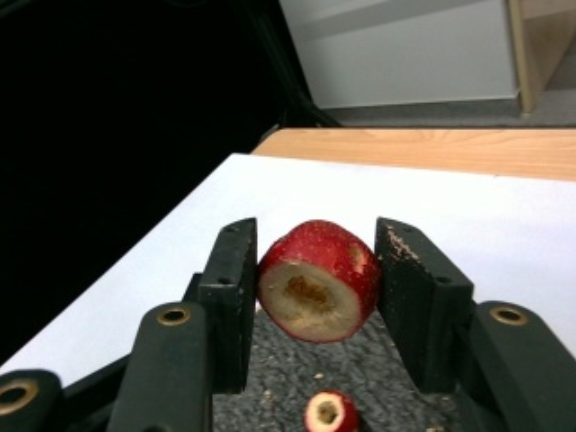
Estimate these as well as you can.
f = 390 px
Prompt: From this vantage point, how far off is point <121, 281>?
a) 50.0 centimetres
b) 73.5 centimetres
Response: a

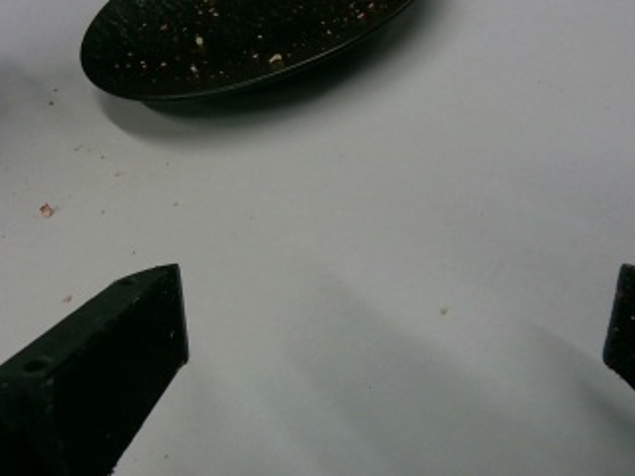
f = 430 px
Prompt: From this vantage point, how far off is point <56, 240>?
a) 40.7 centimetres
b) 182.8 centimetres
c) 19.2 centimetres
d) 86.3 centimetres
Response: c

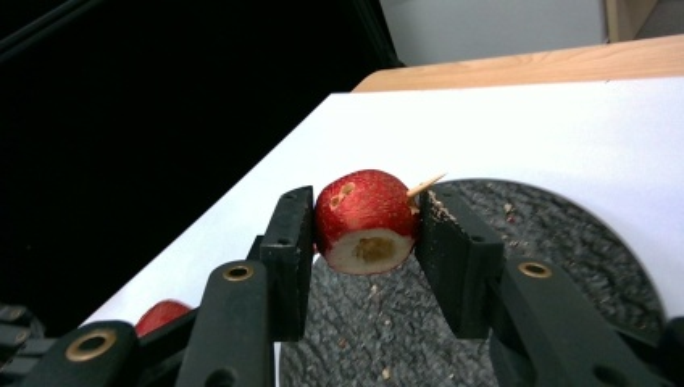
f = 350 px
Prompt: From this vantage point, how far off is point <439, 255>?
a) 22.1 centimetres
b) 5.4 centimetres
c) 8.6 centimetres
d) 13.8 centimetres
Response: c

